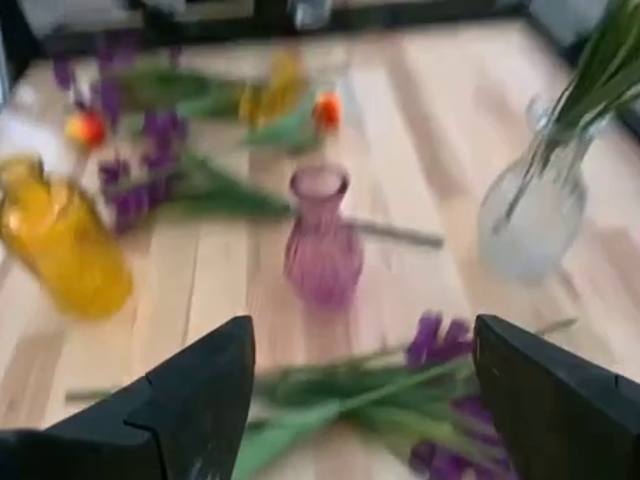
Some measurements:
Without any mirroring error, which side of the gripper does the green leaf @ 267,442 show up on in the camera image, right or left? left
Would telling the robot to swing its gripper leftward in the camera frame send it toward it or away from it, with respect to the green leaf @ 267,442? toward it
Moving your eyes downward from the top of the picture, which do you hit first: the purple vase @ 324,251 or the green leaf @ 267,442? the purple vase
